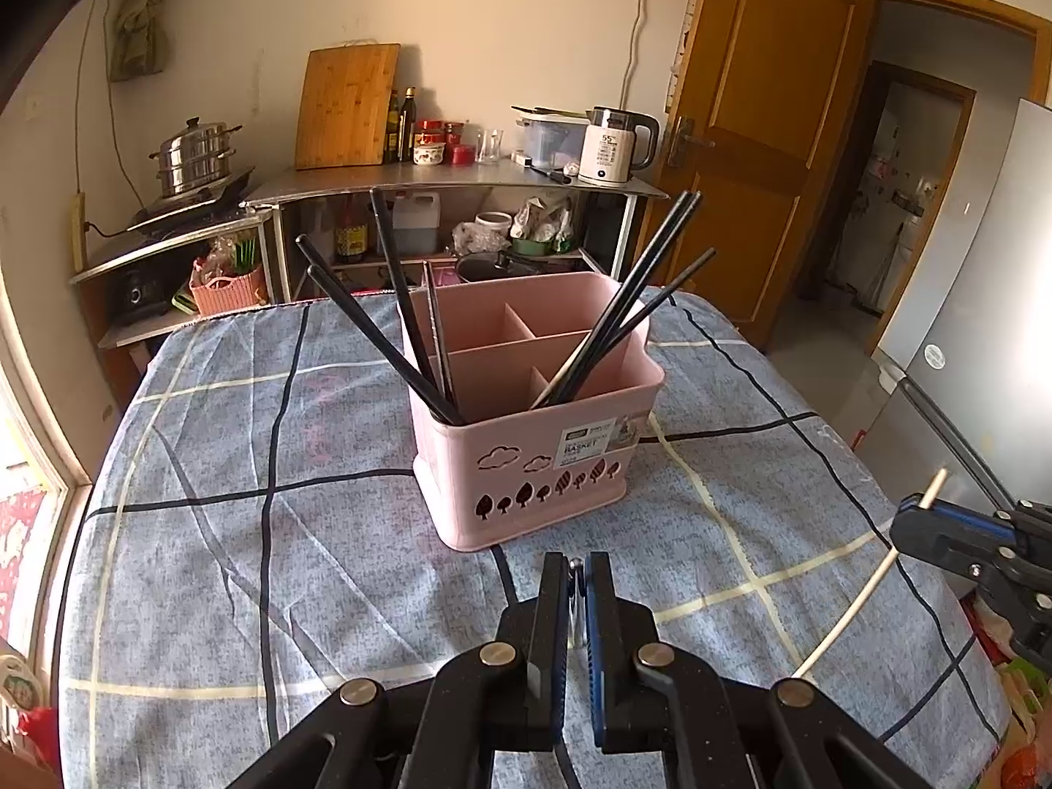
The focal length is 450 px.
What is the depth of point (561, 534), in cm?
31.0
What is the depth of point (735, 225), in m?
1.469
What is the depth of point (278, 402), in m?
0.349
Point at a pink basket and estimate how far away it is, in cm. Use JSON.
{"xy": [501, 477], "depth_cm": 26.2}
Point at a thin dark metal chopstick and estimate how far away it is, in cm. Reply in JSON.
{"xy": [444, 414], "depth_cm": 21.4}
